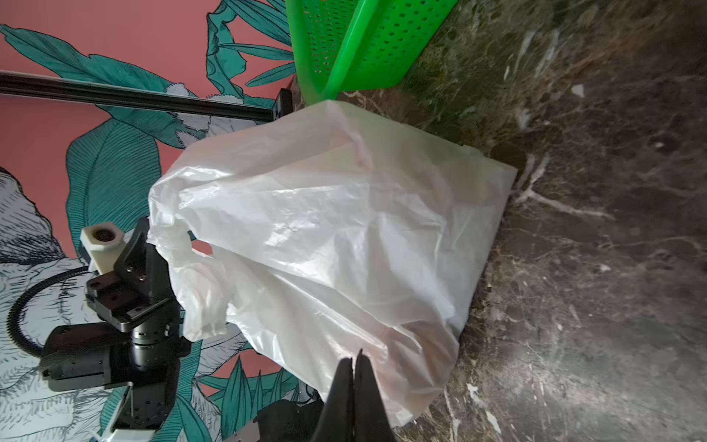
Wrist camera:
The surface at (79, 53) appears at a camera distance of 0.549 m.
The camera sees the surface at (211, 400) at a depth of 0.714 m.
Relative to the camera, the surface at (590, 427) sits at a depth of 0.152 m.
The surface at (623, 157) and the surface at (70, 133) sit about 1.007 m from each other.
